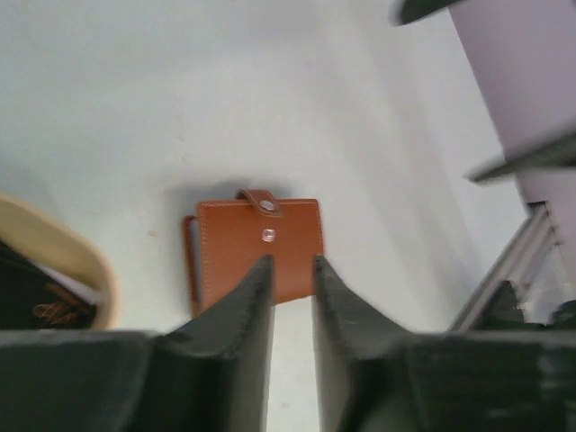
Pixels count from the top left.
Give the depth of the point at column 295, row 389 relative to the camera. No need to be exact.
12 inches

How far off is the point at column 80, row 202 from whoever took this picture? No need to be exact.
9 inches

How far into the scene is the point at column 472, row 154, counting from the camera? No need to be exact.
20 inches

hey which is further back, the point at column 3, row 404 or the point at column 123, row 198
The point at column 123, row 198

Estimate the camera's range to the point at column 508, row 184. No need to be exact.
23 inches

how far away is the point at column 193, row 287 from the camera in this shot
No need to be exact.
10 inches

